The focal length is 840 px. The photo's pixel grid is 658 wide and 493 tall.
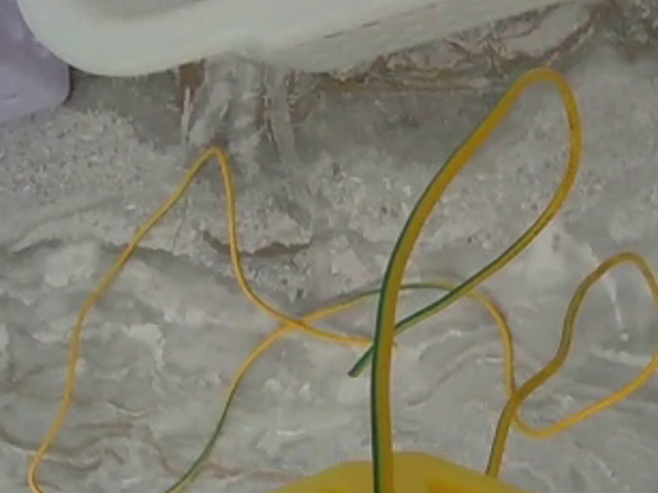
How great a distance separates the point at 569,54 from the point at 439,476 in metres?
0.21

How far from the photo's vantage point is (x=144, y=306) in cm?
29.8

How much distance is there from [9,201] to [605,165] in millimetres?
222

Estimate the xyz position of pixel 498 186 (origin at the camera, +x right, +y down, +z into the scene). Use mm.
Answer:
(54, -19, 262)

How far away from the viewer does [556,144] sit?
258 mm

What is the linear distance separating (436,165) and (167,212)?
0.10m

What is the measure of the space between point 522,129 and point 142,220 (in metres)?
0.14

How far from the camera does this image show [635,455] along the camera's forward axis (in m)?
0.23

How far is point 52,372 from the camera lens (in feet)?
1.00

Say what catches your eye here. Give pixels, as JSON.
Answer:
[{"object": "yellow cable", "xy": [426, 216]}]

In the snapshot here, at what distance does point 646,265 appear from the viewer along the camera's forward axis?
0.24m

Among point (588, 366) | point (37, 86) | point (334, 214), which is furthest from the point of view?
point (37, 86)

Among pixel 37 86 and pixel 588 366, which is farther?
pixel 37 86

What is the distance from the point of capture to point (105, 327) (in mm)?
301

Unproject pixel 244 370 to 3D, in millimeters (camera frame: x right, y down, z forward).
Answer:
(-27, 40, 279)

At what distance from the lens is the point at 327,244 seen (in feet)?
0.91

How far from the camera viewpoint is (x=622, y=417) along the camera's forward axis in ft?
0.78

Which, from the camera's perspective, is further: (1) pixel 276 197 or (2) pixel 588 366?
(1) pixel 276 197
